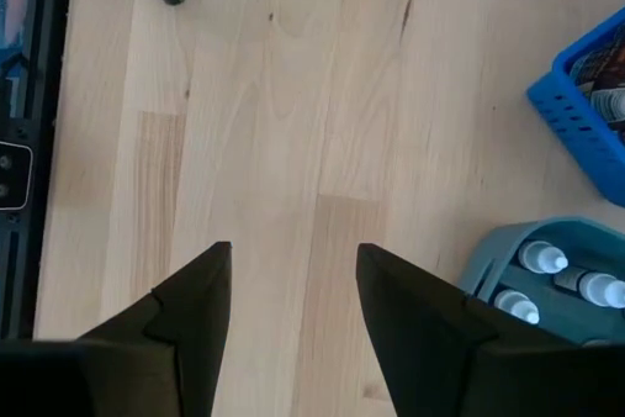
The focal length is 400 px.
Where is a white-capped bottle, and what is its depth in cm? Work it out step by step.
Location: (543, 258)
Opposite edges: (543, 241), (543, 273)
Apparent size = 273 - 241 = 32 px
Actual size: about 1.7 cm
Distance = focal length * actual size / apparent size = 400 * 1.7 / 32 = 21.2 cm
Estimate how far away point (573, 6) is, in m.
0.251
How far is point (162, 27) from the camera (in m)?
0.277
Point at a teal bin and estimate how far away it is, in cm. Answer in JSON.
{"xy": [600, 249], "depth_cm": 21.7}
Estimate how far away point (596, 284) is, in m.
0.219
